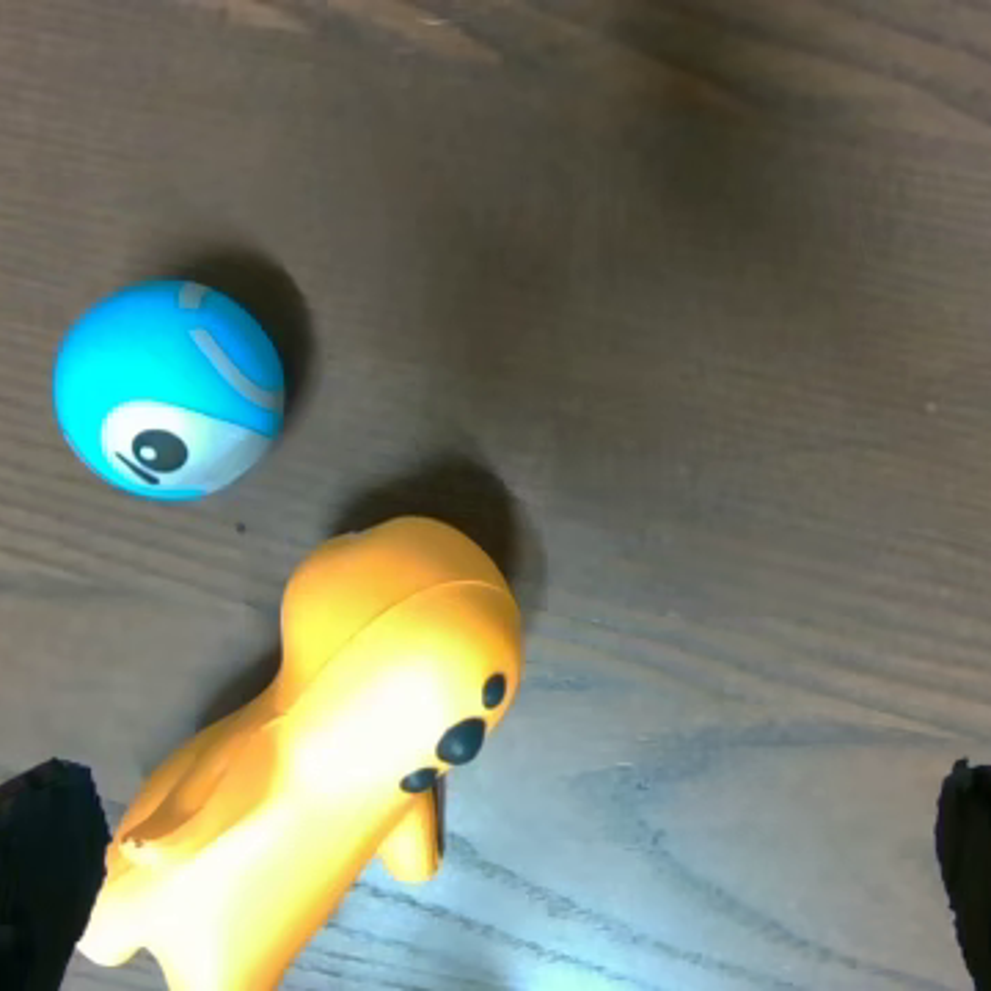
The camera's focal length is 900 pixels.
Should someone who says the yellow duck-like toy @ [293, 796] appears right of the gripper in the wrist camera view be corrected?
Yes
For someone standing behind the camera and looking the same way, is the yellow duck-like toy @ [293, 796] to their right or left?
Left
